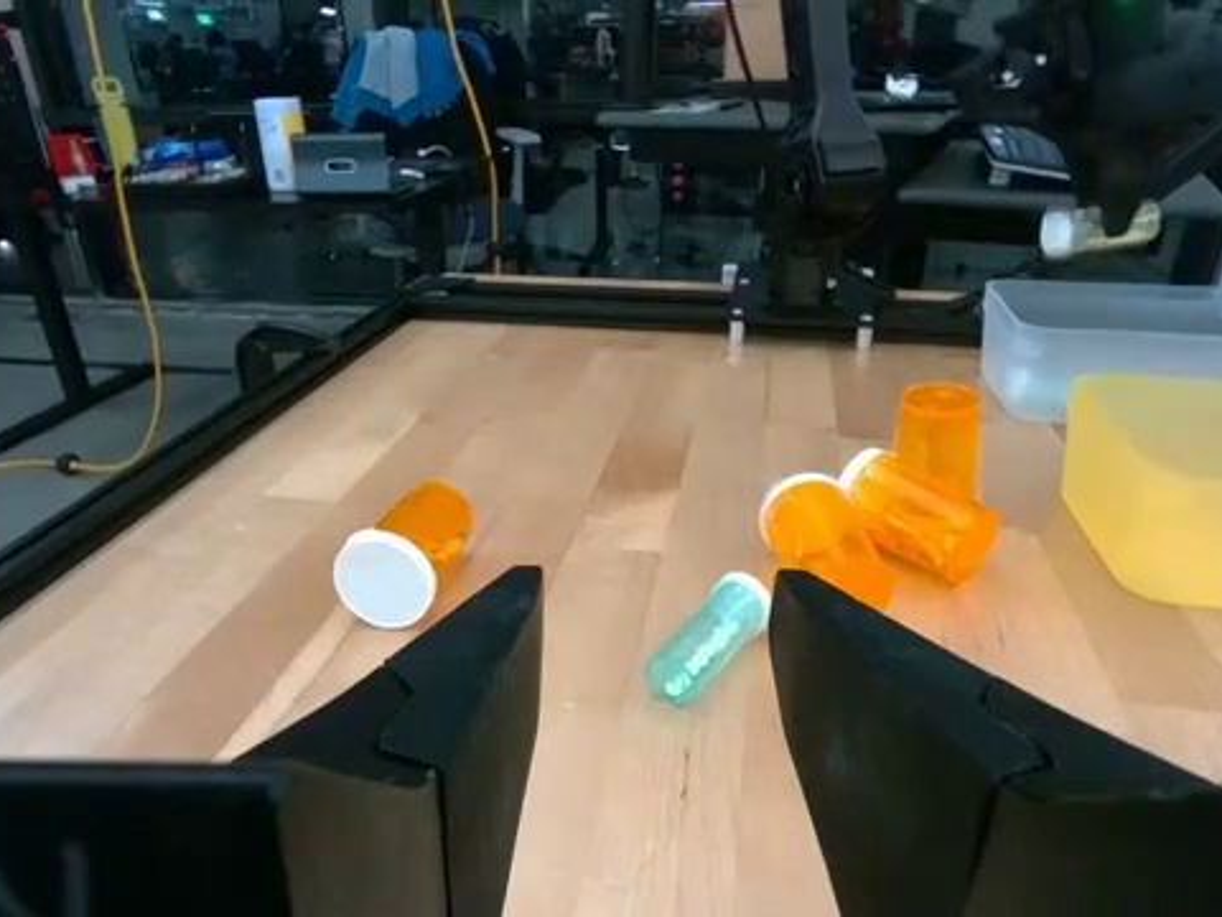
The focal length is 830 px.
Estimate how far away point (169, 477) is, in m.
0.483
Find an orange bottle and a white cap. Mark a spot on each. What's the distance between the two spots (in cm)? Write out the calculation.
Orange bottle: pixel (930, 526), depth ≈ 38.6 cm
White cap: pixel (383, 569), depth ≈ 35.5 cm
Difference across the image ≈ 24.9 cm
Depth difference = 38.6 - 35.5 = 3.1 cm
Straight-line distance = √(difference across the image² + depth difference²) = √(24.9² + 3.1²) = 25.1 cm
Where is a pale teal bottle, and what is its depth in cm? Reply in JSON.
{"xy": [726, 622], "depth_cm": 33.3}
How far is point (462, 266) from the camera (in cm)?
250.0
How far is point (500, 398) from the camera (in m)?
0.614
